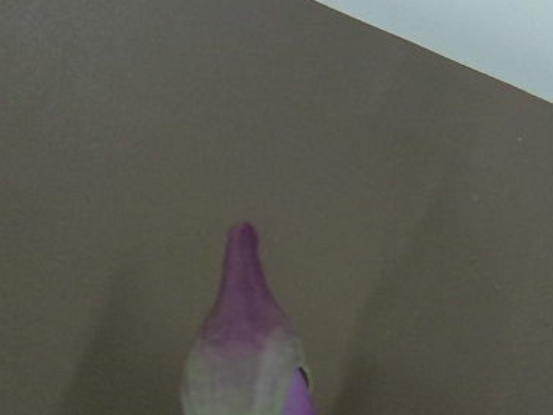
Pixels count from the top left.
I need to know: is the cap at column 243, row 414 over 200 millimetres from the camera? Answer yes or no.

no

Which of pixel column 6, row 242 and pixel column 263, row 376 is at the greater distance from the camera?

Farther: pixel column 6, row 242

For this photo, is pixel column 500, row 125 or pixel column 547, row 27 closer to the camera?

Going with pixel column 500, row 125.

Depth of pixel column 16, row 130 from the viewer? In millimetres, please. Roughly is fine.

The camera is 266 millimetres from pixel column 16, row 130.

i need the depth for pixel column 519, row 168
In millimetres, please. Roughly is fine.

Around 246 millimetres.

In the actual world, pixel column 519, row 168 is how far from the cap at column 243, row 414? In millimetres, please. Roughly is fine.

That's roughly 159 millimetres.

